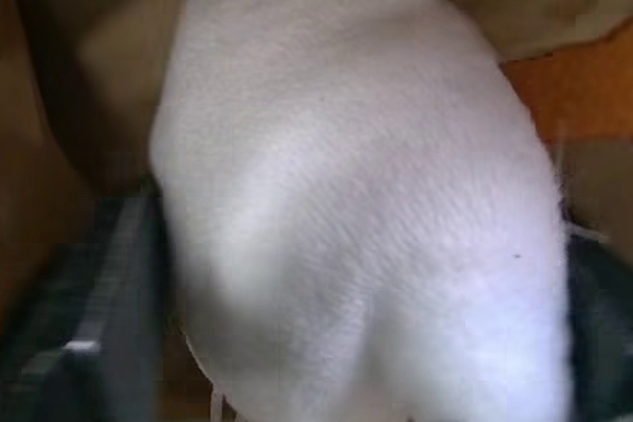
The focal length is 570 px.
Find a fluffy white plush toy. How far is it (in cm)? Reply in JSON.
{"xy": [348, 186], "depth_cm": 6.6}
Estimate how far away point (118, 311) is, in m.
0.068
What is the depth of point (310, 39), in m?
0.083
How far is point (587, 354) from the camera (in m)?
0.066
